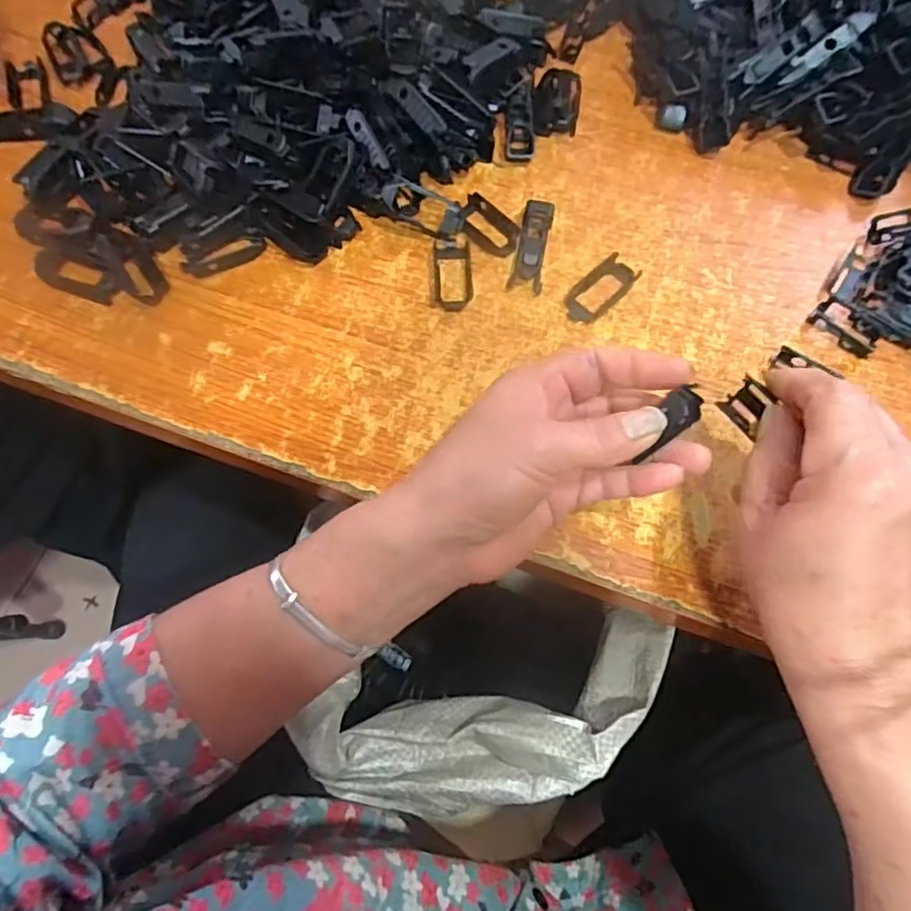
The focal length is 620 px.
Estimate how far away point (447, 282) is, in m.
0.373
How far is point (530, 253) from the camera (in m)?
0.373
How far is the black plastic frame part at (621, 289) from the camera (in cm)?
37.4
